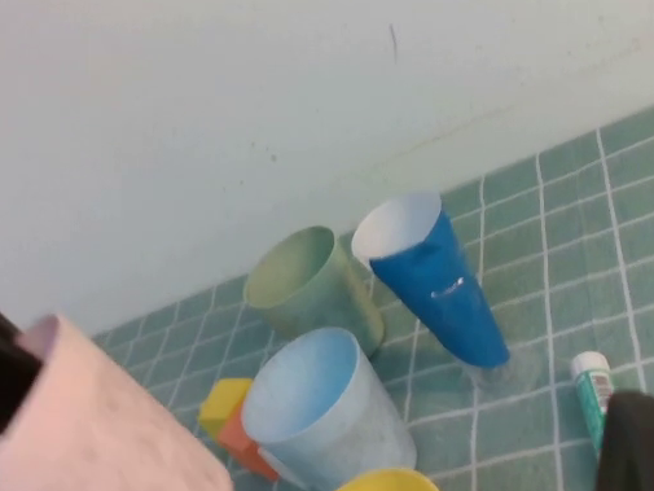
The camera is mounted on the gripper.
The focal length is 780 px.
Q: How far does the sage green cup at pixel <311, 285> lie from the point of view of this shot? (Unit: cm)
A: 51.6 centimeters
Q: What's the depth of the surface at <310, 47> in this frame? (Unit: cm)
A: 63.0 centimeters
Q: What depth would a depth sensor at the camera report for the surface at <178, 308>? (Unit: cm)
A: 81.8 centimeters
